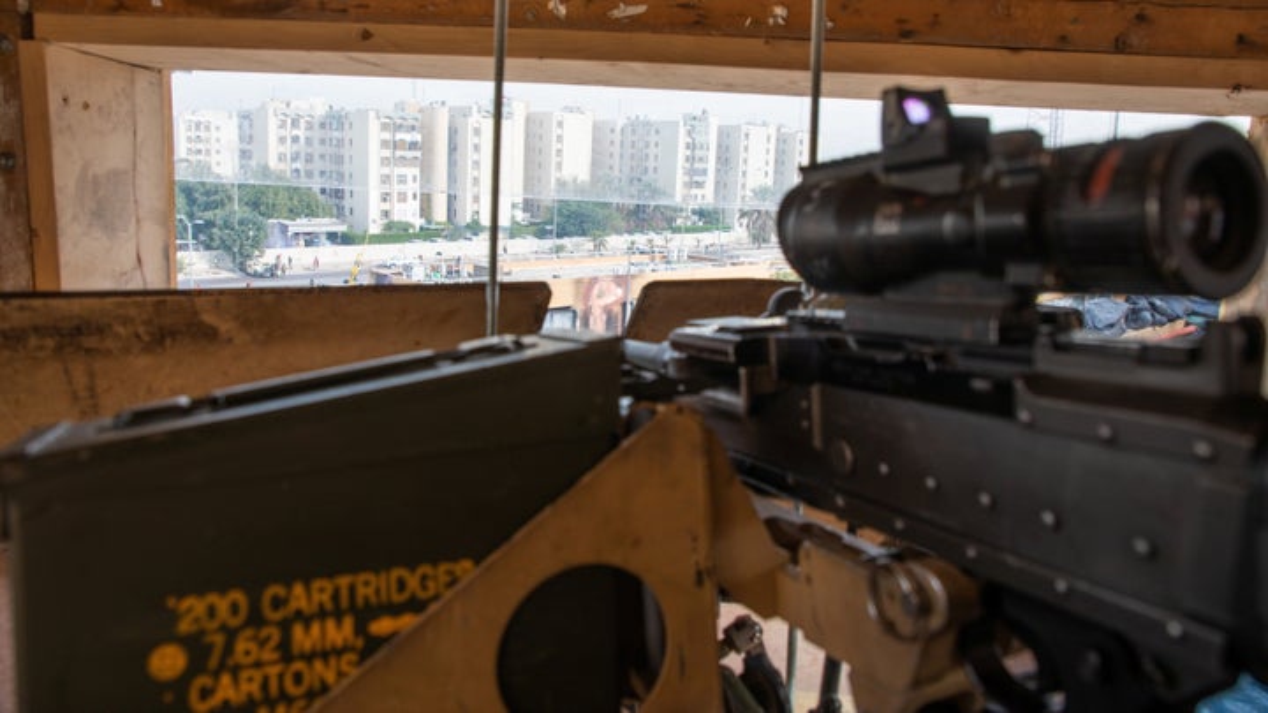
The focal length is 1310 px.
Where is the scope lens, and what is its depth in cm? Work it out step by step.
Pixel: (1219, 213)
Opposite edges: (1216, 154), (1221, 270)
Size in pixels = √((1221 - 1216)² + (270 - 154)²) = 116 px
Physical size ≈ 3.8 cm
Depth = focal length · physical size / size in pixels = 1310 · 3.8 / 116 = 42.9 cm
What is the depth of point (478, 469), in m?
0.47
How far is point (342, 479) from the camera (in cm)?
45.4
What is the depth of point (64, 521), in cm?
43.4
